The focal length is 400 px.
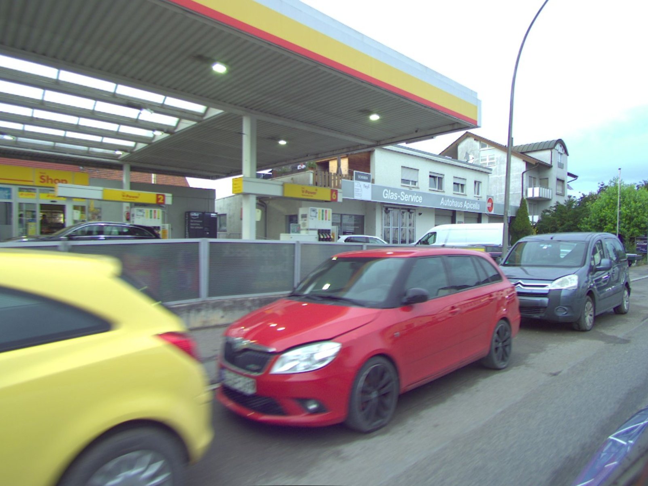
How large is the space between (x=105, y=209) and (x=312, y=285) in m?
19.6

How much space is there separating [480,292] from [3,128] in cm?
1834

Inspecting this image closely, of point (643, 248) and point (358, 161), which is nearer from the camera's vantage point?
point (358, 161)

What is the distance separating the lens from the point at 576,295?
7097 millimetres

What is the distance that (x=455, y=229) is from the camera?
2339 centimetres

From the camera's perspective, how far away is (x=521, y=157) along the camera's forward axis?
42.7 metres

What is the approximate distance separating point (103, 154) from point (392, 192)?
1595 cm

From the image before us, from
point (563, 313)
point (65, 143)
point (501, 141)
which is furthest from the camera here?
point (501, 141)

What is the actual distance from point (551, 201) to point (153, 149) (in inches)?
1633

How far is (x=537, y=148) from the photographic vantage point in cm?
4525

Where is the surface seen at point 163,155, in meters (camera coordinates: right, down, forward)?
(-7.82, -4.11, 19.03)

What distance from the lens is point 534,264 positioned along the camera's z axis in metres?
7.88

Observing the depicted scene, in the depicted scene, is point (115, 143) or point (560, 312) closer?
point (560, 312)

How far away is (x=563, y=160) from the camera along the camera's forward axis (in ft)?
150

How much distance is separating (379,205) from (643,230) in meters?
25.8

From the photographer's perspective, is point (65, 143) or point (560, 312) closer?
point (560, 312)

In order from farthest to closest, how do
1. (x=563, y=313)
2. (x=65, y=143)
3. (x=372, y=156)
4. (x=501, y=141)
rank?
(x=501, y=141) → (x=372, y=156) → (x=65, y=143) → (x=563, y=313)

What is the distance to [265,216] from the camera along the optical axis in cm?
2416

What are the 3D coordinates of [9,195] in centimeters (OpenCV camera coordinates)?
(-1435, -208, 1745)

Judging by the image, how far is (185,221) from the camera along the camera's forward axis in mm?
23410

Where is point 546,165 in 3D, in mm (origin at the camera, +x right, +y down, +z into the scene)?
(23802, -8023, 44665)

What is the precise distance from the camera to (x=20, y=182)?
17.6m

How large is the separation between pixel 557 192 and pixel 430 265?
4659 cm
